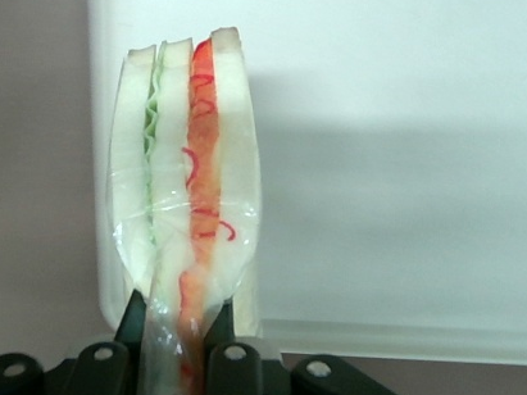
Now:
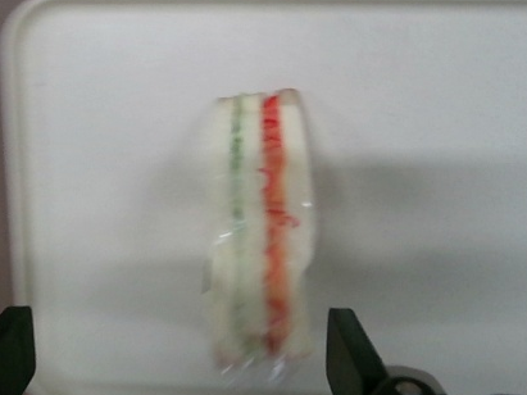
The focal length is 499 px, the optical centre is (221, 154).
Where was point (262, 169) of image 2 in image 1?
moved
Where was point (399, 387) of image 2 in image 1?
on the gripper
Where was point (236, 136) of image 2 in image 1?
moved
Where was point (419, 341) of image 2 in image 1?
[483, 278]
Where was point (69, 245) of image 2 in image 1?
hidden
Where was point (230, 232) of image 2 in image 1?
moved
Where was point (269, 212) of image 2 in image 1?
moved
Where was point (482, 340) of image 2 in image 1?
out of view
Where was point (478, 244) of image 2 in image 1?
out of view
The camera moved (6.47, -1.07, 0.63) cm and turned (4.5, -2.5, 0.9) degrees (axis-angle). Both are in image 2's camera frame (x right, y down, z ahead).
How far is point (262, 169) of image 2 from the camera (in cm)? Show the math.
In image 1: it moved, so can't triangulate
Estimated depth ≈ 25.7 cm
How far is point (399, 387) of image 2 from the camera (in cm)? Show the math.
In image 1: it moves with the camera, so can't triangulate
Estimated depth ≈ 10.3 cm
